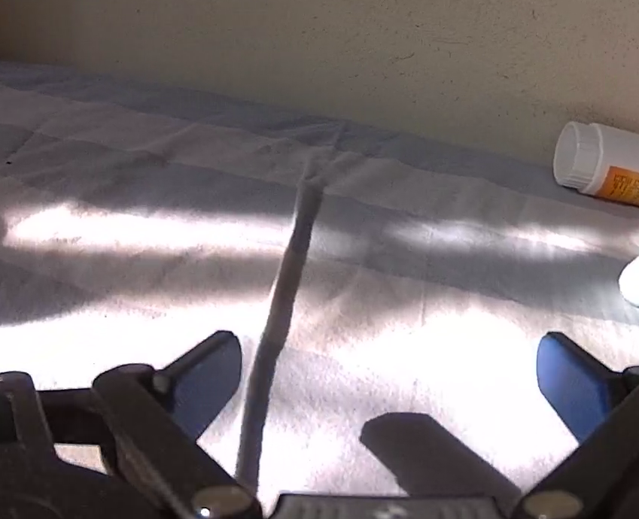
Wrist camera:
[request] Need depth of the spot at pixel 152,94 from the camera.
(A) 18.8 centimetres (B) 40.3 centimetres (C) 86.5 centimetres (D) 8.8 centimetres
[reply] B
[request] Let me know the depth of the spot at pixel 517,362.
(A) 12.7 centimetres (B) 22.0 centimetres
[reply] B
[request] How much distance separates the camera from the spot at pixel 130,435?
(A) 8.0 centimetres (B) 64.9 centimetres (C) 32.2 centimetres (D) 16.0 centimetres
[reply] A
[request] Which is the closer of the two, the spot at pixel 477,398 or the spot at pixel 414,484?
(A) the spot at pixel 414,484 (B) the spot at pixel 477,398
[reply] A
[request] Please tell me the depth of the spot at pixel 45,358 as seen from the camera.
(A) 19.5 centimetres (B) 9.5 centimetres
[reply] A
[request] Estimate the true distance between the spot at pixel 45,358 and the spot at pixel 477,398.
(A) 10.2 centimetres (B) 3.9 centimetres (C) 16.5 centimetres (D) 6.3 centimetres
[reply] C
